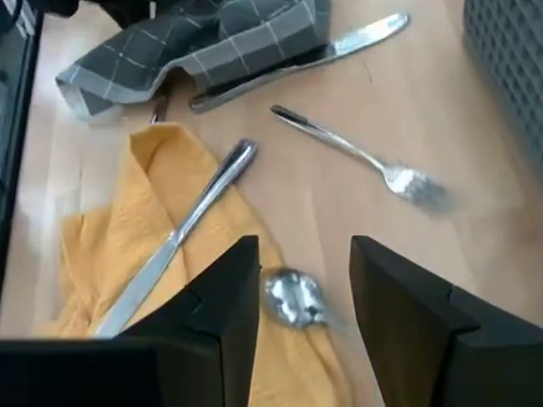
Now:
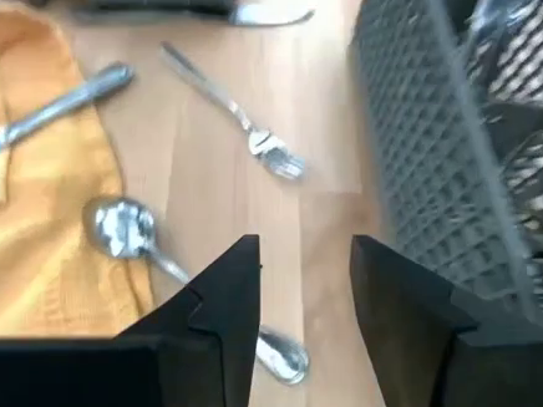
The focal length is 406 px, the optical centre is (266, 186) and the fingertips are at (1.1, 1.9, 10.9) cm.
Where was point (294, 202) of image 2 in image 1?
[451, 233]
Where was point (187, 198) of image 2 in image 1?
[340, 253]
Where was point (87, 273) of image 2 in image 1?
[275, 347]
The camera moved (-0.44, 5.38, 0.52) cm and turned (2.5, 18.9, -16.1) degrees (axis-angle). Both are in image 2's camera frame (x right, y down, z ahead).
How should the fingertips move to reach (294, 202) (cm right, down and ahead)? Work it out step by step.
Same point in image 1: (451, 233)
Lens distortion: small
Without the rotation = (451, 233) rotated by (-2.5, -18.9, 16.1) degrees = (288, 275)
Disparity in y = 275 - 202 = 73 px
Pixels from centre = 275 - 186 = 89 px
Depth = (focal length * move down - pixels from centre * move ahead) / disparity = (406 * 5.38 - 89 * 0.52) / 73 = (2184.28 - 46.28) / 73 = 2138 / 73 = 29.3 cm
Right of the camera = (x - centre x) * depth / focal length = (294 - 266) * 29.3 / 406 = 2.0 cm
Down from the camera = (y - centre y) * depth / focal length = (202 - 186) * 29.3 / 406 = 1.2 cm
From the fingertips = (right, down, depth) - fingertips = (2.0, 1.2, 29.3) - (1.1, 1.9, 10.9) = (0.9, -0.7, 18.4) cm
Would closing now pinch that exact spot? no
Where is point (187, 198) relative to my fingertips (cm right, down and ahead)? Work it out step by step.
Same point in image 1: (340, 253)
Lens distortion: small
Without the rotation = (340, 253) rotated by (-2.5, -18.9, 16.1) degrees = (182, 271)
Disparity in y = 271 - 198 = 73 px
Pixels from centre = 271 - 186 = 85 px
Depth = (focal length * move down - pixels from centre * move ahead) / disparity = (406 * 5.38 - 85 * 0.52) / 73 = (2184.28 - 44.2) / 73 = 2140.08 / 73 = 29.3 cm
Right of the camera = (x - centre x) * depth / focal length = (187 - 266) * 29.3 / 406 = -5.7 cm
Down from the camera = (y - centre y) * depth / focal length = (198 - 186) * 29.3 / 406 = 0.9 cm
From the fingertips = (right, down, depth) - fingertips = (-5.7, 0.9, 29.3) - (1.1, 1.9, 10.9) = (-6.8, -1.0, 18.4) cm
Would closing now pinch that exact spot? no
